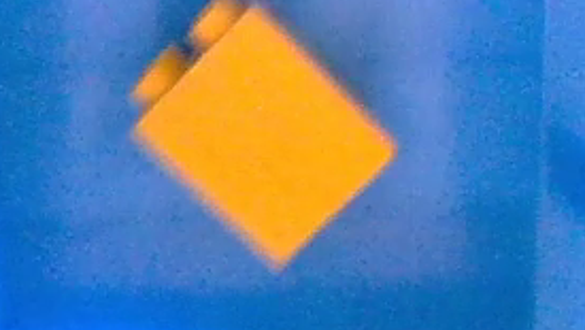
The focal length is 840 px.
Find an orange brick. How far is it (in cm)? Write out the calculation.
Position in the image: (264, 126)
Edge pixels: (194, 190), (319, 65)
Apparent size = √((319 - 194)² + (190 - 65)²) = 177 px
Actual size ≈ 3.2 cm
Depth = focal length × actual size / apparent size = 840 × 3.2 / 177 = 15.2 cm
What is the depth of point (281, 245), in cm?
15.8
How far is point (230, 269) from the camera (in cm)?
18.7
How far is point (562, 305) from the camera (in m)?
0.176
